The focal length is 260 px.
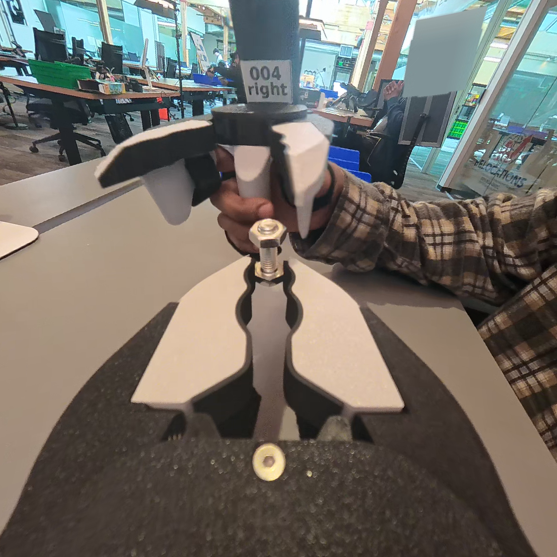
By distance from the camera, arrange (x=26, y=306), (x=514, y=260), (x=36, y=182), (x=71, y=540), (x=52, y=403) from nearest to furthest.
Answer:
(x=71, y=540) < (x=52, y=403) < (x=26, y=306) < (x=514, y=260) < (x=36, y=182)

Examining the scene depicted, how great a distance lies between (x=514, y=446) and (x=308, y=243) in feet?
0.810

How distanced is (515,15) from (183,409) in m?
5.955

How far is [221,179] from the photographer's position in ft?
0.659

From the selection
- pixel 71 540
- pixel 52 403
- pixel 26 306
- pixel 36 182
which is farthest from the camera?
pixel 36 182

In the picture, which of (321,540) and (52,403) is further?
(52,403)

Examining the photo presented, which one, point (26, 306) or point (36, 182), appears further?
point (36, 182)

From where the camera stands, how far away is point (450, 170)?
3.696 metres

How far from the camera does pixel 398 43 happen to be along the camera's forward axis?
3074 mm

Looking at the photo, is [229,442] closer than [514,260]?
Yes

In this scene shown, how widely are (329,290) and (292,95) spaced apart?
0.182 metres

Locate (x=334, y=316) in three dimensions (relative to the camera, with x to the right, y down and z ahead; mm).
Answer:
(19, 13, 91)

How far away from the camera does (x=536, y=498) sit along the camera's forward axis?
0.187 m

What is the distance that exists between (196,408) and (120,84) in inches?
104.60

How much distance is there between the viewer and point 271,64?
192mm

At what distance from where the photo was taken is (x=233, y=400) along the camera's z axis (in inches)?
2.75

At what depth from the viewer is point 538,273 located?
291mm

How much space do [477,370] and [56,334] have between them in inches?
15.97

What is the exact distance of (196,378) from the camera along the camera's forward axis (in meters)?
0.068

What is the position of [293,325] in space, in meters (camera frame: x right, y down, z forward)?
(0.006, 0.019, 0.106)

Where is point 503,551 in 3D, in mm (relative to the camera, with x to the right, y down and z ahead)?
(37, 45, 44)

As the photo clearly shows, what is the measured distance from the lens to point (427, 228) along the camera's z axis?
1.061ft

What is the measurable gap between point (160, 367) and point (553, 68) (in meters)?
4.037
